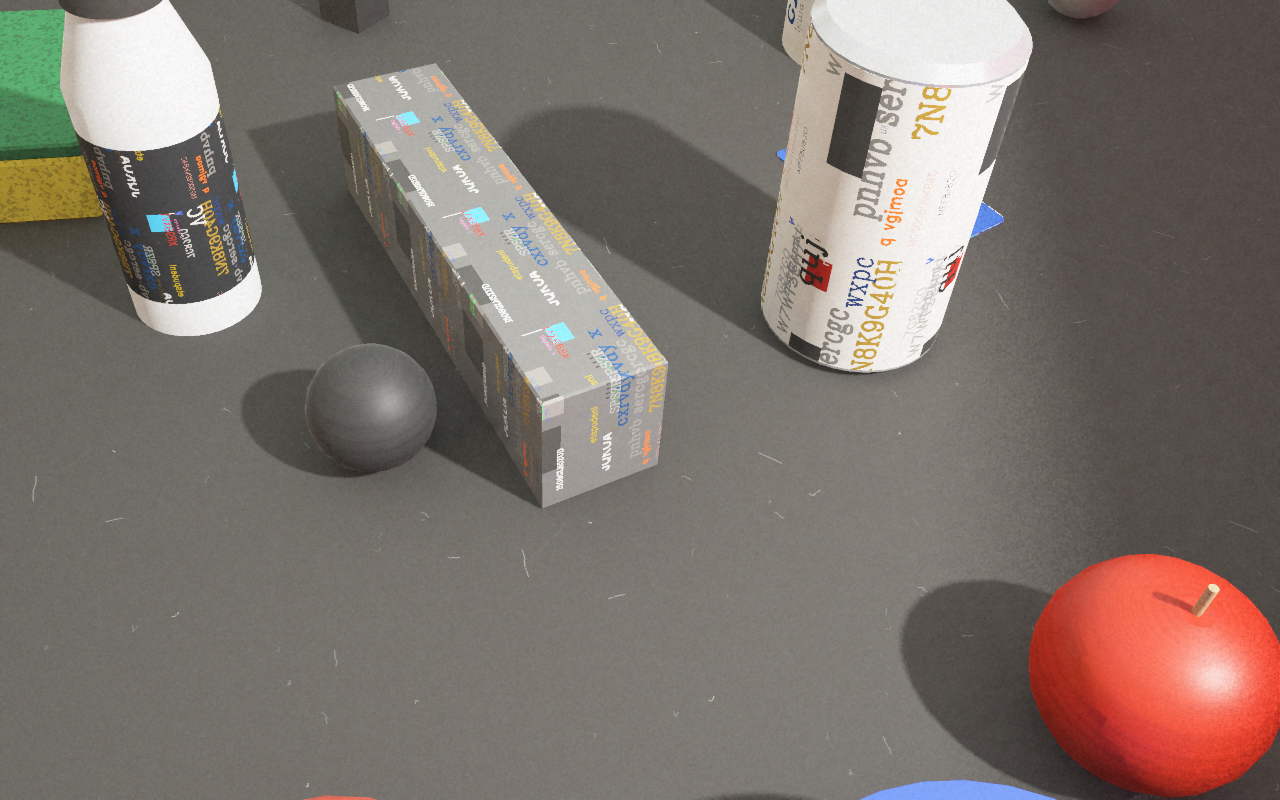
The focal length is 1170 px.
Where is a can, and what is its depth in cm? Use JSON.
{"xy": [887, 172], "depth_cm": 35.0}
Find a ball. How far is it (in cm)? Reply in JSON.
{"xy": [370, 408], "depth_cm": 34.4}
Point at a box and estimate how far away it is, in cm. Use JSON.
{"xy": [502, 286], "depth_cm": 36.4}
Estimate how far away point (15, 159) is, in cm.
42.4
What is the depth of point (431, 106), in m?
0.43
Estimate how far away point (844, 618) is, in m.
0.34
